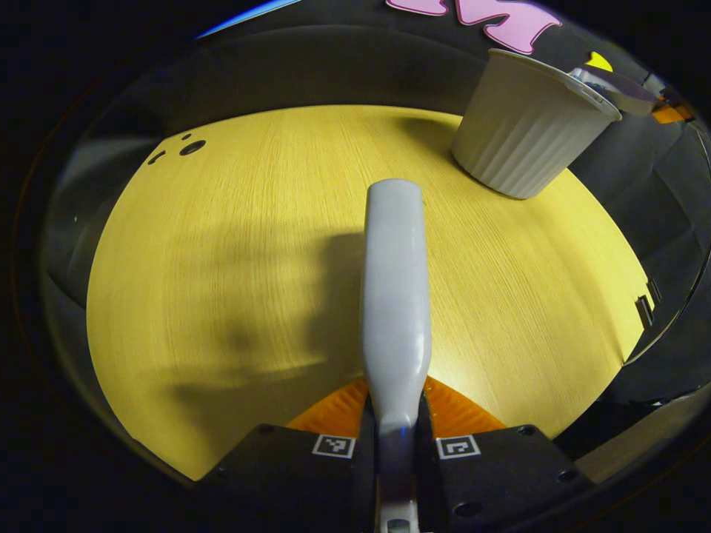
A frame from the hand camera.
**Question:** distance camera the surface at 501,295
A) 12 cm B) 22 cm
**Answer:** B) 22 cm

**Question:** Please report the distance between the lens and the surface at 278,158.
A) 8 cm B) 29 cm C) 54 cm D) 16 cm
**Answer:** B) 29 cm

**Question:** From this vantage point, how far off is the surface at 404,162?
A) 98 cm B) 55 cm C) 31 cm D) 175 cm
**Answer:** C) 31 cm

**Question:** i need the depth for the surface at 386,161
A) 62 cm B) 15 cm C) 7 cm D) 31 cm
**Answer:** D) 31 cm

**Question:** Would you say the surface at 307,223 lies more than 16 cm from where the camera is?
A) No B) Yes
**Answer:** B) Yes

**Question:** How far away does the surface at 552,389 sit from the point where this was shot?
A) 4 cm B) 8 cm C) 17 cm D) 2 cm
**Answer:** C) 17 cm

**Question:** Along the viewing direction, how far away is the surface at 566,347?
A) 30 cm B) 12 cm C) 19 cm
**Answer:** C) 19 cm

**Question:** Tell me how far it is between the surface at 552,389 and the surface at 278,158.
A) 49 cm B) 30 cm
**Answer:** A) 49 cm

